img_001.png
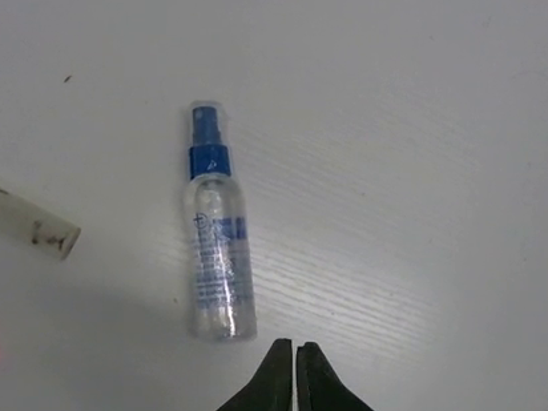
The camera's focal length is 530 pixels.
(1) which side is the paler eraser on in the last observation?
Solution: left
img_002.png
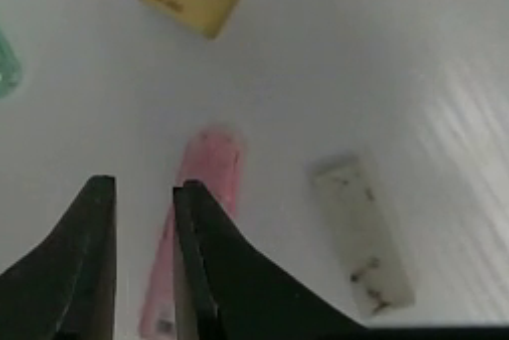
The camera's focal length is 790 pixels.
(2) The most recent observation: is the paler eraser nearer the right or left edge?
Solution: right
